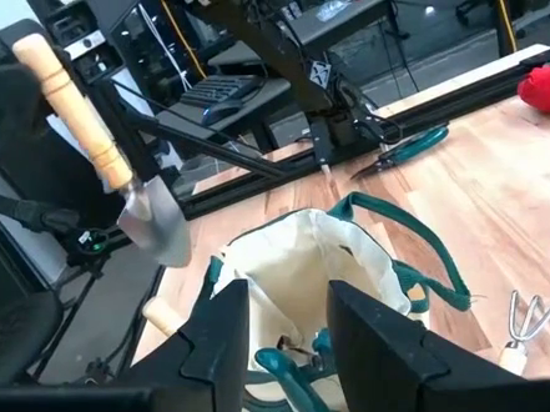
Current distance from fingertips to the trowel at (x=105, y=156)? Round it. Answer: 0.18 meters
